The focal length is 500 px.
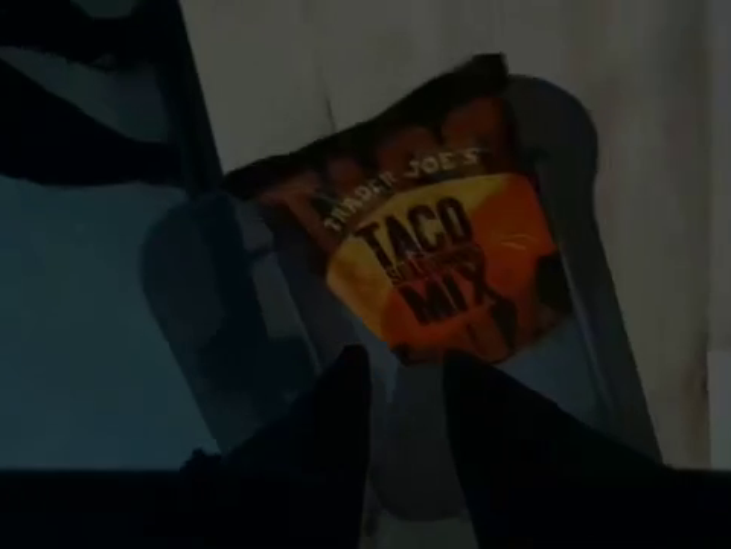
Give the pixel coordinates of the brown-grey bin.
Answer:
(591, 260)

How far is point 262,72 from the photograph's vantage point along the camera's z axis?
21.0cm

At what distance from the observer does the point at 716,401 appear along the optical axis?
20.9 centimetres

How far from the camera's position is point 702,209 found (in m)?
0.190

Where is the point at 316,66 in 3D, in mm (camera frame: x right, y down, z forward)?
(-21, -86, 205)

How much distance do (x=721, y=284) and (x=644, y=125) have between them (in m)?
0.071

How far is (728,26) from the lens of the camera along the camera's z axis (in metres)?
0.173

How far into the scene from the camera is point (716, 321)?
20.0cm

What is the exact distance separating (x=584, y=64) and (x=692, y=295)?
0.102 m

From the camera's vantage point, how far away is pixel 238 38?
20.9 cm

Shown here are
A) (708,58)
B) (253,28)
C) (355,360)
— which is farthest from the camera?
(253,28)

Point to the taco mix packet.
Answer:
(446, 252)

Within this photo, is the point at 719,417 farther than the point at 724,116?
Yes

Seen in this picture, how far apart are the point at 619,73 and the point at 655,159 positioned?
0.035 metres

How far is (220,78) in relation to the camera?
0.215m

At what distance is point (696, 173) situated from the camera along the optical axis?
187 millimetres

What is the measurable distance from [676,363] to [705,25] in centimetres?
13.1

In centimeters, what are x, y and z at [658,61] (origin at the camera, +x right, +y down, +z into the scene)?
(10.8, -7.8, 18.0)

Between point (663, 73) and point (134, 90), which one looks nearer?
point (663, 73)
